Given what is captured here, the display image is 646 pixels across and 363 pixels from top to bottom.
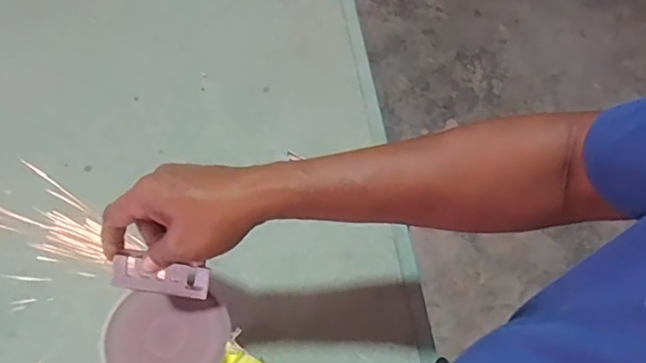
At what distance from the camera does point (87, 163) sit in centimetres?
64.9

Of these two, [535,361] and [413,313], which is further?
[413,313]

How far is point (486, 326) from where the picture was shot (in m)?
1.456

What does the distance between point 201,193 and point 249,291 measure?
215 millimetres

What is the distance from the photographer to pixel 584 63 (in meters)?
1.867

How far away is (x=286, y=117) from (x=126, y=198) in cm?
31.2

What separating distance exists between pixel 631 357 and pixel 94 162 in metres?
0.588

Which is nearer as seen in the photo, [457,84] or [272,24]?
[272,24]

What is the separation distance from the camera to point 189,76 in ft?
2.352

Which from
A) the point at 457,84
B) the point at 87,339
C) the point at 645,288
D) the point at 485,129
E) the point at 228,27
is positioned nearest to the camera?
the point at 645,288

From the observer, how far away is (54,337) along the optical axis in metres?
0.551

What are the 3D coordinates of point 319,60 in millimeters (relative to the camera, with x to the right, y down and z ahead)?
(-5, -165, 729)

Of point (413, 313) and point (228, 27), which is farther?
point (228, 27)

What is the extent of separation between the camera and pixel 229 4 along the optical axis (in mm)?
766

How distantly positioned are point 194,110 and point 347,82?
0.203 m

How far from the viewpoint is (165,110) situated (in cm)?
69.2

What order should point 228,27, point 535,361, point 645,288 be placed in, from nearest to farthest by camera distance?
1. point 645,288
2. point 535,361
3. point 228,27

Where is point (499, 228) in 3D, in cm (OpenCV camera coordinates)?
(13.5, 3.6, 41.2)

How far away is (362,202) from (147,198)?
0.527 ft

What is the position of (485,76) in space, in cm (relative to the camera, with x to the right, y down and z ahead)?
(54.3, -35.1, 179.8)

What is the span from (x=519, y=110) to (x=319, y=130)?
1258 millimetres

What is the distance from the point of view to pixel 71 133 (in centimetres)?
67.1

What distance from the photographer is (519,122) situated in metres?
0.388
